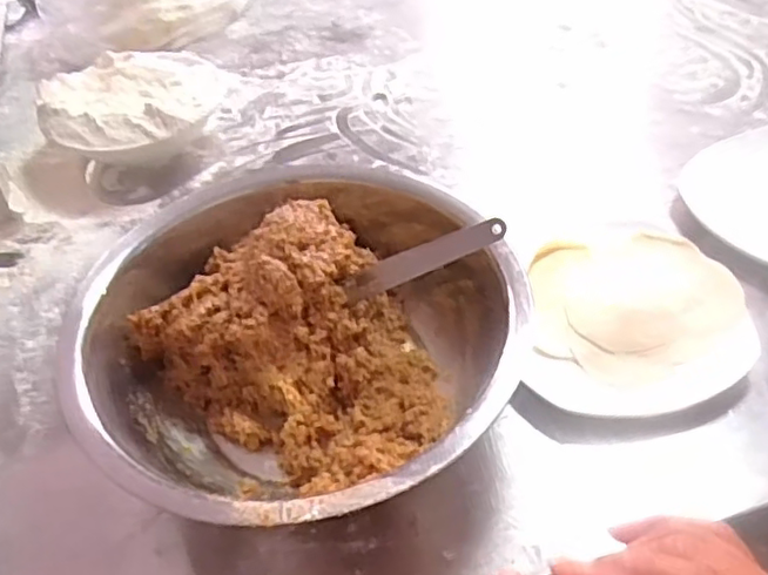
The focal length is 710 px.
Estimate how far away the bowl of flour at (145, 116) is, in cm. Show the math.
Edge pixels: (36, 100), (221, 106)
True size ≈ 18.4 cm
Apparent size = √((221 − 36)² + (106 − 100)²) = 185 px
Distance from the camera = focal length × true size ÷ apparent size = 710 × 18.4 ÷ 185 = 70.6 cm
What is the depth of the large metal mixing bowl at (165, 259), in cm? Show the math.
Edge pixels: (59, 343), (528, 343)
True size ≈ 31.4 cm
Apparent size = 528 − 59 = 469 px
Distance from the camera = focal length × true size ÷ apparent size = 710 × 31.4 ÷ 469 = 47.5 cm
